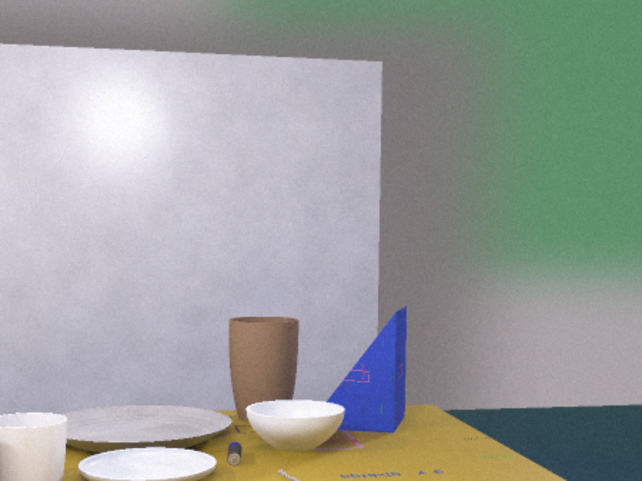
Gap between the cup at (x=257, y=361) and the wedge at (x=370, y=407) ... 3 cm
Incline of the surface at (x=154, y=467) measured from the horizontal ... 1 degree
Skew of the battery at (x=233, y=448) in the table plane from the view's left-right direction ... 86 degrees
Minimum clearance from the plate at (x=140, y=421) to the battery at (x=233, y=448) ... 3 cm
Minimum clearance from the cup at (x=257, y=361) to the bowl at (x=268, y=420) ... 8 cm
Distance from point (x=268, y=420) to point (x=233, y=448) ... 5 cm
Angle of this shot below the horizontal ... 1 degree
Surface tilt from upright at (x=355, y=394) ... 0 degrees
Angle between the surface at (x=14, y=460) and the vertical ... 5 degrees
